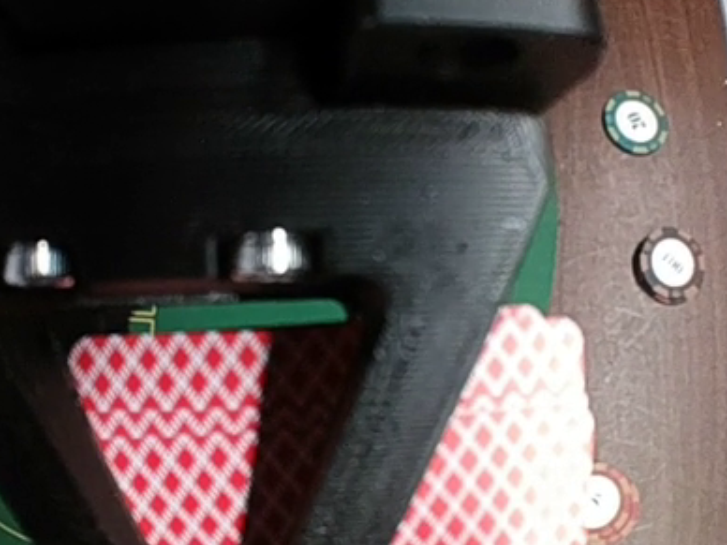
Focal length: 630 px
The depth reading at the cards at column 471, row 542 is 7.0 centimetres.
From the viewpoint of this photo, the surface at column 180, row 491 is 6.7 centimetres away.
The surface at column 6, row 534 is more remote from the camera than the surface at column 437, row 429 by 24.6 centimetres.
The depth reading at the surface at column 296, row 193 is 5.2 centimetres.
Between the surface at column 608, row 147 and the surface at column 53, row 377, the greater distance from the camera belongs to the surface at column 608, row 147.
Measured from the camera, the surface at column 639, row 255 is 32.0 centimetres away.
